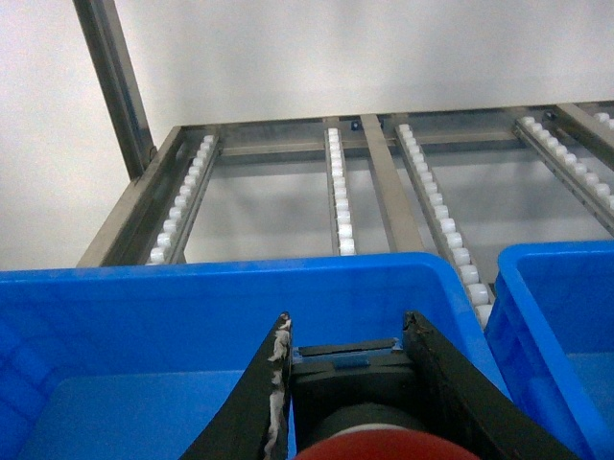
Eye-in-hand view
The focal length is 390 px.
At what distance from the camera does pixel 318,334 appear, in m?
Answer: Pixel 318,334 sits about 0.386 m away.
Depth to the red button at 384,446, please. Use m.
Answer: Approximately 0.060 m.
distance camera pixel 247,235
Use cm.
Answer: Roughly 109.7 cm.
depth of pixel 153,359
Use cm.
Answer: Somewhere near 41.3 cm.
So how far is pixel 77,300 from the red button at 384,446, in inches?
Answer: About 14.7 in, straight-line.
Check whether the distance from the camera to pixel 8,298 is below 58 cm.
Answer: yes
